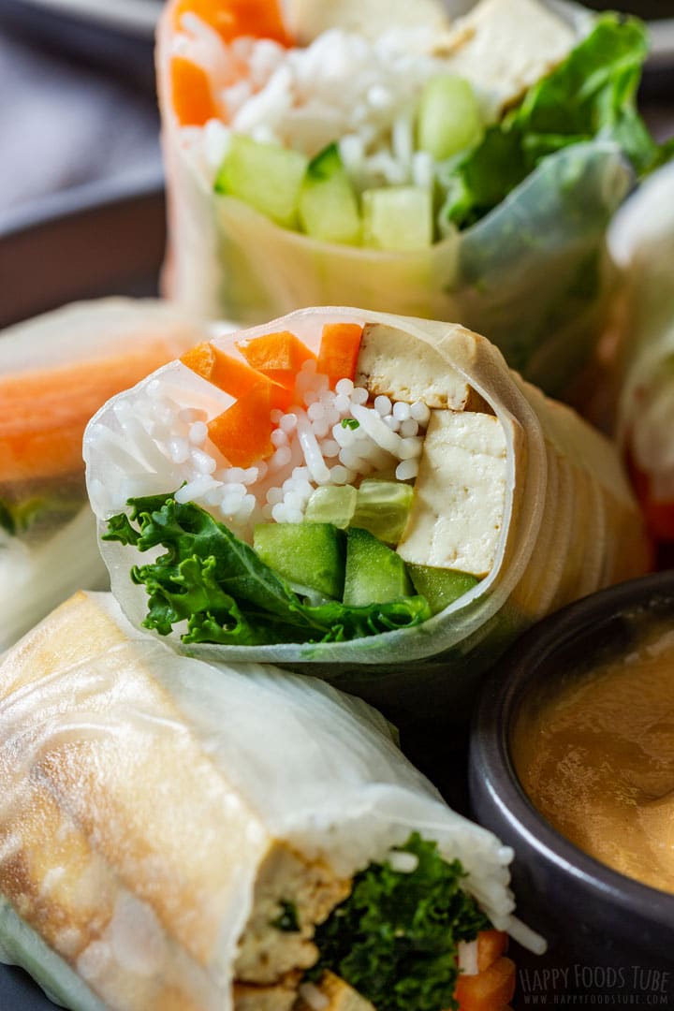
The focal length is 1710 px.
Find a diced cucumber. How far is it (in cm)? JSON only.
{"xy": [329, 200], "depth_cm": 22.9}
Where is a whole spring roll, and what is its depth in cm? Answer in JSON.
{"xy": [355, 503], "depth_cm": 17.5}
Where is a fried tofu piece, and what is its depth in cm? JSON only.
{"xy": [458, 493], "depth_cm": 17.2}
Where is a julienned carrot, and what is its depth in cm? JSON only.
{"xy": [232, 374], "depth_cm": 17.7}
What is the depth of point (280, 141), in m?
0.234
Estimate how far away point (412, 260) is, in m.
0.227
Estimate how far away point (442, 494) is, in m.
0.173
